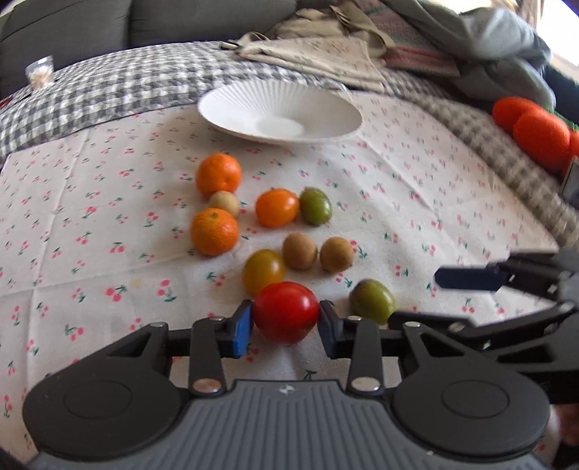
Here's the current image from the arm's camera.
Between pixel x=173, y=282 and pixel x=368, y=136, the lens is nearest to pixel x=173, y=282.
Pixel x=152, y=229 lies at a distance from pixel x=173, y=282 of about 6 centimetres.
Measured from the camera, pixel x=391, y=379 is 15 centimetres away.
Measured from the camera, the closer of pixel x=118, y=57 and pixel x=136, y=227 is pixel x=136, y=227.
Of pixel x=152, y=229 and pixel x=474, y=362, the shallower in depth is pixel x=474, y=362.
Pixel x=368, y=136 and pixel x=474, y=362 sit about 38 centimetres from each other.
